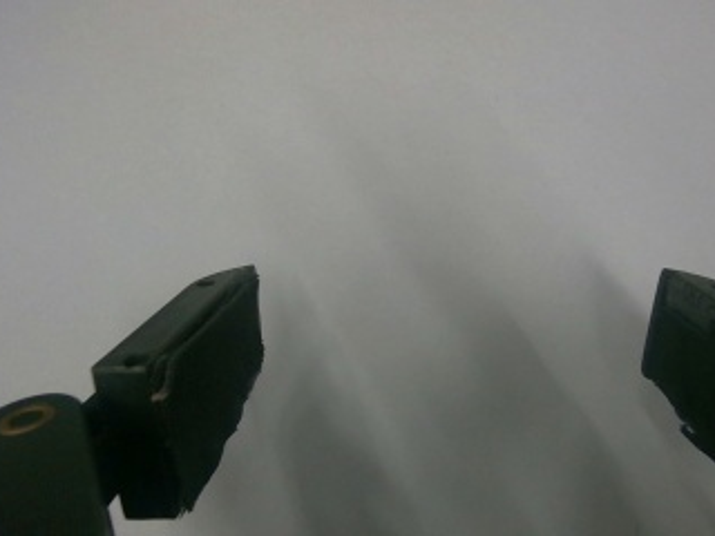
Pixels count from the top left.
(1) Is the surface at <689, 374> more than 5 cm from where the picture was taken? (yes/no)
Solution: yes
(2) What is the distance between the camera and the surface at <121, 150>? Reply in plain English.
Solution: Roughly 14.7 cm from the viewpoint.
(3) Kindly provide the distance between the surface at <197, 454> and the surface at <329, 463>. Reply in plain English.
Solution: Somewhere around 4.9 cm.
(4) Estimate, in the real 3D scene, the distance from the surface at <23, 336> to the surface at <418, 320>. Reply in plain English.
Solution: roughly 9.7 cm
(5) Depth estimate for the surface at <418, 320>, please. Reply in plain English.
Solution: It's roughly 12.5 cm from the lens.
